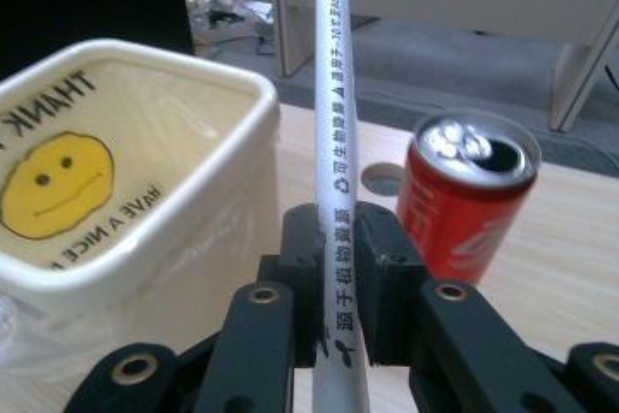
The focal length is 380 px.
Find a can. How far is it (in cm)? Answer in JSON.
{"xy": [463, 207], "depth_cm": 15.9}
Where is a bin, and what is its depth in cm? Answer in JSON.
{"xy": [98, 207], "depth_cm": 29.4}
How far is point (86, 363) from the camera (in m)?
0.164
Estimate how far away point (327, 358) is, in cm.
8.3
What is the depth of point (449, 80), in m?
1.719
